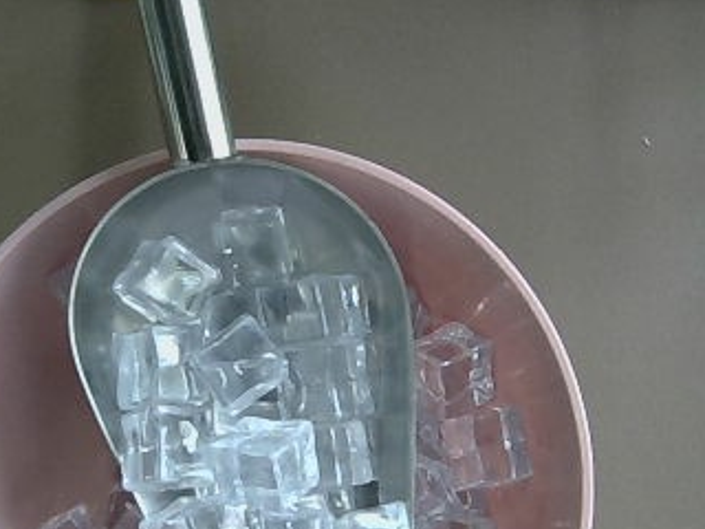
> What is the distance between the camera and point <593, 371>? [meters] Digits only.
0.382
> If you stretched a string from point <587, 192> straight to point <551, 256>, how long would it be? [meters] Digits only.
0.027
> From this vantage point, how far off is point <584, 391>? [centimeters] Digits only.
38.1
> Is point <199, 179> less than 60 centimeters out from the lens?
Yes
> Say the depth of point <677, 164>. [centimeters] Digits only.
39.4
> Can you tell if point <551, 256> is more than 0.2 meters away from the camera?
Yes
